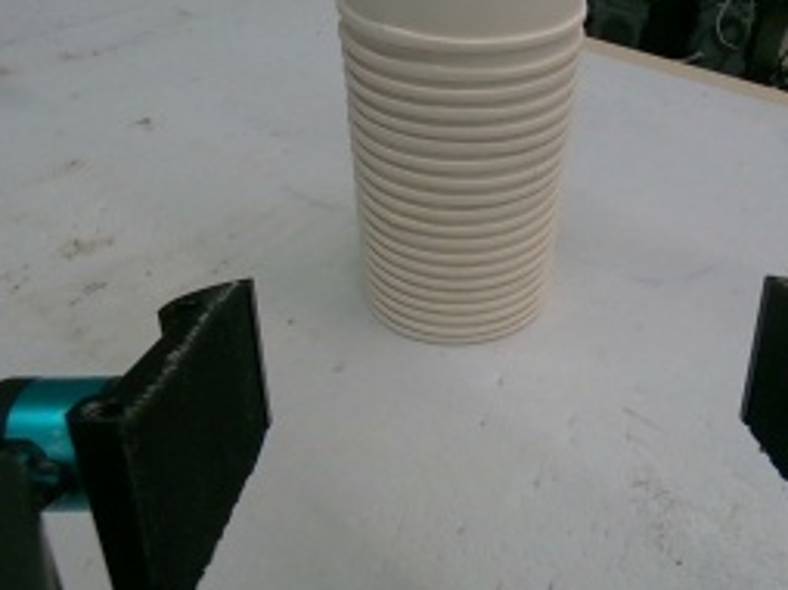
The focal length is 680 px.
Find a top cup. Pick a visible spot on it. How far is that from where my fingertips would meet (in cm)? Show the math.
Where the fingertips would meet: pixel (505, 396), depth ≈ 11.2 cm
Top cup: pixel (423, 17), depth ≈ 17.0 cm
Forward = object depth - fingertip depth = 17.0 - 11.2 = 5.8 cm
Right of the fingertips ≈ -1.6 cm
Down from the fingertips ≈ -9.2 cm
Straight-line distance = √(forward² + right² + down²) = √(5.8² + (-1.6)² + (-9.2)²) = 11.0 cm
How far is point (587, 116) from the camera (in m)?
0.380
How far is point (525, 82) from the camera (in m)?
0.182
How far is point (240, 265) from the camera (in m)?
0.277
